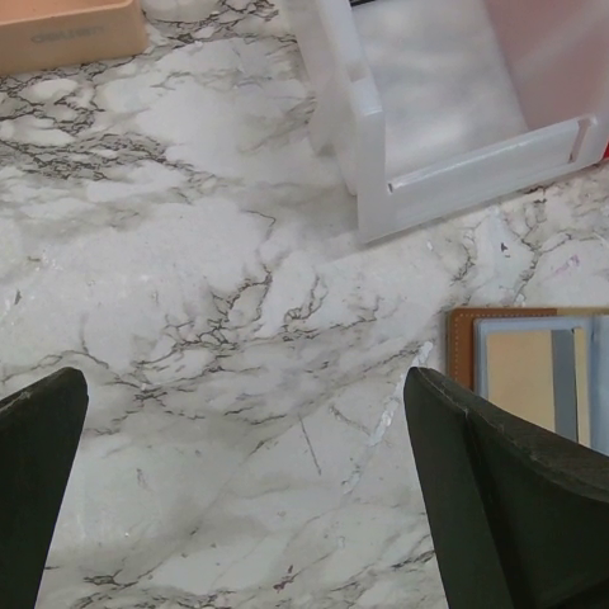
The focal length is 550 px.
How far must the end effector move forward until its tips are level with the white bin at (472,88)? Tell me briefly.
Still 0.181 metres.

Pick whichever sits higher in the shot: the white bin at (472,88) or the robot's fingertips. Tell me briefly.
In the shot, the white bin at (472,88) appears higher than the robot's fingertips.

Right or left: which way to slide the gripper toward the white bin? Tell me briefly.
Right, that's it.

